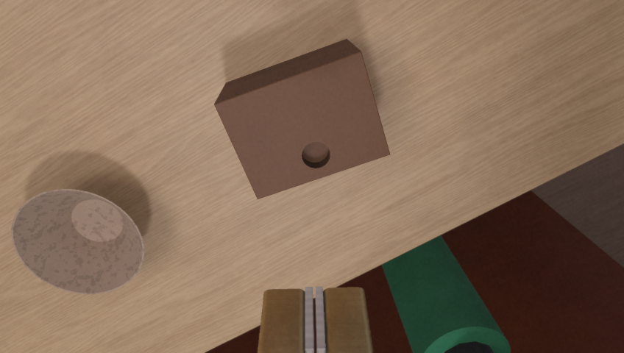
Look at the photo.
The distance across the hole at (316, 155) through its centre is 0.018 m.
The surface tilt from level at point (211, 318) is 0 degrees.
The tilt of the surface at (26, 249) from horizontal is 54 degrees.
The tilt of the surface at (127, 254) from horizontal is 53 degrees.
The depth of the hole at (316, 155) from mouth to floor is 0.009 m.
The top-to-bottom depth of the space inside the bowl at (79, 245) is 0.033 m.
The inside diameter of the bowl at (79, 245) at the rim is 0.088 m.
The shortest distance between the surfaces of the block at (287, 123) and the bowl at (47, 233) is 0.094 m.
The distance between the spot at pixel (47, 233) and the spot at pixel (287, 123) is 0.211 m.
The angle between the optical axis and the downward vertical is 25 degrees.
